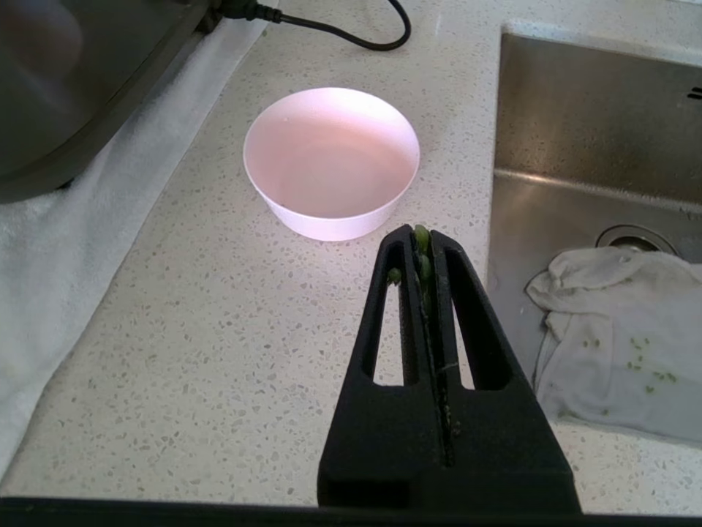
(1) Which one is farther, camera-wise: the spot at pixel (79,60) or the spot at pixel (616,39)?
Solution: the spot at pixel (616,39)
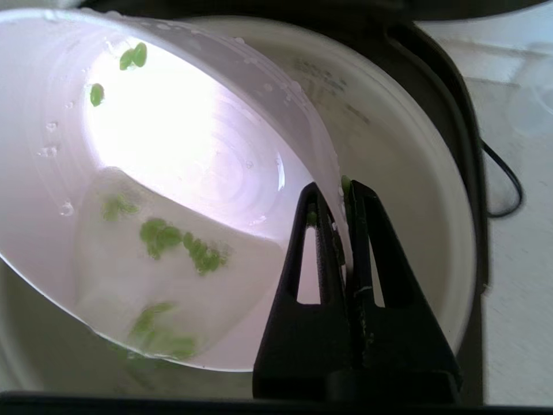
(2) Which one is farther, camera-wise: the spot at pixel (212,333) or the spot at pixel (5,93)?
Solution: the spot at pixel (212,333)
